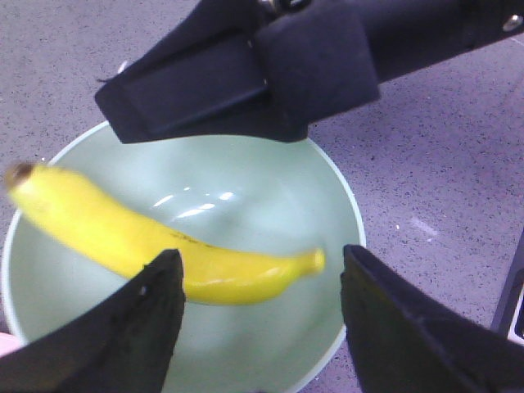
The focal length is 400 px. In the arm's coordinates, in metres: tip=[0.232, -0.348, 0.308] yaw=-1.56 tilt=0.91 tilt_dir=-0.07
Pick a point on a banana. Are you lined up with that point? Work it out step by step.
Banana: at (124, 233)
Going straight down, the gripper lands at: (226, 365)
Error right in the picture: about -0.065 m
Error up in the picture: about 0.063 m
Picture right, in the arm's axes = (cos(yaw), sin(yaw)) = (cos(-1.56), sin(-1.56)) = (0.011, -1.000)
Picture up, in the arm's axes = (-sin(yaw), cos(yaw)) = (1.000, 0.011)
Move = error right * picture right + error up * picture up = -0.065 * (0.011, -1.000) + 0.063 * (1.000, 0.011) = (0.062, 0.066) m
Goal = tip + move = (0.232, -0.348) + (0.062, 0.066) = (0.294, -0.282) m
Length of the move = sqrt(0.062^2 + 0.066^2) = 0.091 m
Lined up (within 0.02 m)? 0.091 >= 0.02, so no
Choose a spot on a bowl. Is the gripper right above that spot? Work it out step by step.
Bowl: at (246, 181)
Going straight down, the gripper lands at: (226, 365)
Error right in the picture: about 0.008 m
Error up in the picture: about 0.133 m
Picture right, in the arm's axes = (cos(yaw), sin(yaw)) = (cos(-1.56), sin(-1.56)) = (0.011, -1.000)
Picture up, in the arm's axes = (-sin(yaw), cos(yaw)) = (1.000, 0.011)
Move = error right * picture right + error up * picture up = 0.008 * (0.011, -1.000) + 0.133 * (1.000, 0.011) = (0.133, -0.007) m
Goal = tip + move = (0.232, -0.348) + (0.133, -0.007) = (0.365, -0.355) m
Length of the move = sqrt(0.133^2 + (-0.007)^2) = 0.133 m
Lined up (within 0.02 m)? 0.133 >= 0.02, so no
